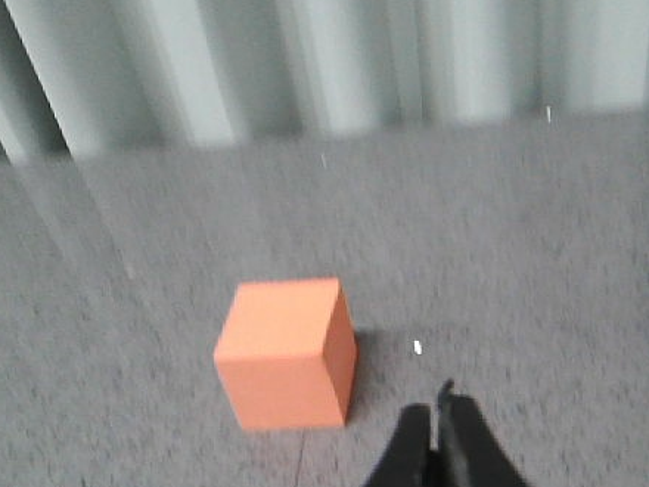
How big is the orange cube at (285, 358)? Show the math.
Physical size ≈ 8.3 cm
Endpoints: (281, 282), (289, 426)
Size in pixels = sqrt((289 - 281)^2 + (426 - 282)^2) = 144 px
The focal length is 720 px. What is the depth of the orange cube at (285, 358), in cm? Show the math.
Depth = focal length * physical size / size in pixels = 720 * 8.3 / 144 = 41.5 cm
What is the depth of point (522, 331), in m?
0.462
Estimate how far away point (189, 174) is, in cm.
66.1
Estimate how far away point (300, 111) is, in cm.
72.4
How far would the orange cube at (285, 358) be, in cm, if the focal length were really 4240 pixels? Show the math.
Depth = focal length * physical size / size in pixels = 4240 * 8.3 / 144 = 244.4 cm
